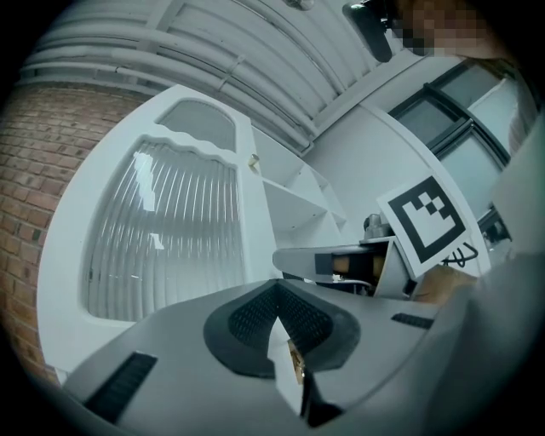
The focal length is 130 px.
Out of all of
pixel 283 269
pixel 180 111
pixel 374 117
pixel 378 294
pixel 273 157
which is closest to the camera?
pixel 378 294

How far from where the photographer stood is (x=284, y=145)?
122.2 cm

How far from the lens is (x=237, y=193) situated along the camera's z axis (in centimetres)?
21.6

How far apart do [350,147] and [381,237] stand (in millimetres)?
1389

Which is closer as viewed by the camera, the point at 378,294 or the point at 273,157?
the point at 378,294

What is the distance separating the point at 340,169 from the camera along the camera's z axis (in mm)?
1145

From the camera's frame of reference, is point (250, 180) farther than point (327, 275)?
Yes

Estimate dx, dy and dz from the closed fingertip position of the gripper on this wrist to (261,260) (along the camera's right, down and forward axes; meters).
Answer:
(-0.026, 0.008, 0.066)

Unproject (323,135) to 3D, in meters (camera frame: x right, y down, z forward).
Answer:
(0.586, -0.978, 1.348)

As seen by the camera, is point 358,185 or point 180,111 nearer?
point 180,111

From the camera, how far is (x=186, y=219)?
146 millimetres

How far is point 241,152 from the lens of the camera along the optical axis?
272mm

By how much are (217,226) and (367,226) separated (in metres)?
0.191

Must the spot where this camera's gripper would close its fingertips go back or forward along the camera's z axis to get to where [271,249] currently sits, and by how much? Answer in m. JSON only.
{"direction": "forward", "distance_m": 0.087}

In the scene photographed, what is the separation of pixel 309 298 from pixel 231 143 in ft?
1.086

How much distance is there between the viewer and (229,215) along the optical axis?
0.188m

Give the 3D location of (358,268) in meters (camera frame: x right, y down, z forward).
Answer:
(0.074, 0.046, 0.097)

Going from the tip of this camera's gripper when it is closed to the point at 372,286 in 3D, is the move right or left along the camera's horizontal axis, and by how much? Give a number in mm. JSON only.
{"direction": "right", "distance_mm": 77}

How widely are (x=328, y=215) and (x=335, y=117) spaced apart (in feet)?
4.379

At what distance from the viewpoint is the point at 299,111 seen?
2.997 ft

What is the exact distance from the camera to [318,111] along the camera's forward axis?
126.1 centimetres

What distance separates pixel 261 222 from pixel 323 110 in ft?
5.718

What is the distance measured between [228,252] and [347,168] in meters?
1.303

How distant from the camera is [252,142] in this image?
32.9 cm

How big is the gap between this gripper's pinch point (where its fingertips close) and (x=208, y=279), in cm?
9.3

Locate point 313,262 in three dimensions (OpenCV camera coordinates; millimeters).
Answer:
(37, 44, 116)

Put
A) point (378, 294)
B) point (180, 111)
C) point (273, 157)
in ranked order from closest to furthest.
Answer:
point (378, 294)
point (180, 111)
point (273, 157)
